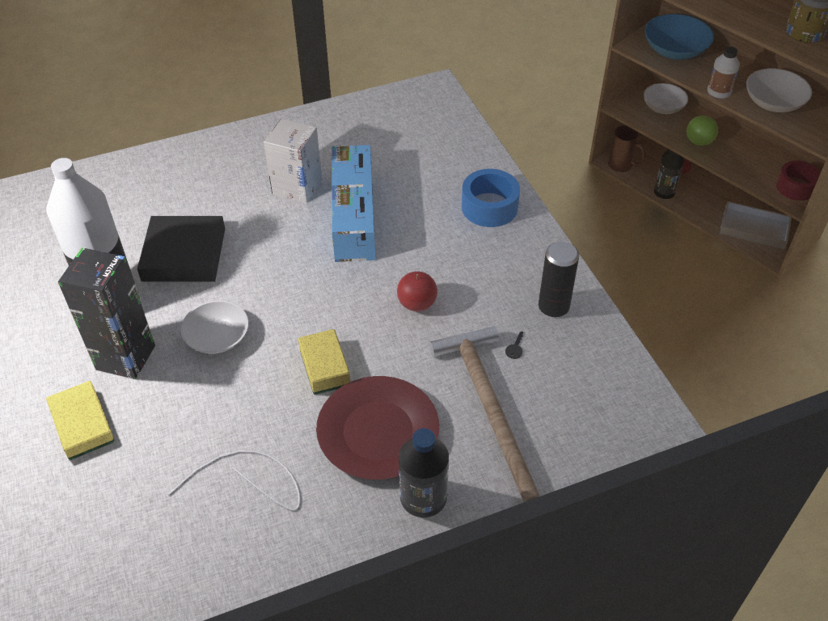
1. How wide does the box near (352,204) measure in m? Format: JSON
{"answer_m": 0.07}
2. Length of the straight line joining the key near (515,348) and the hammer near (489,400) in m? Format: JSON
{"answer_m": 0.13}
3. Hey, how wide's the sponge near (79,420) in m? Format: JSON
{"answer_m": 0.07}
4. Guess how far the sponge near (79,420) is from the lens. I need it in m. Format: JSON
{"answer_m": 1.44}
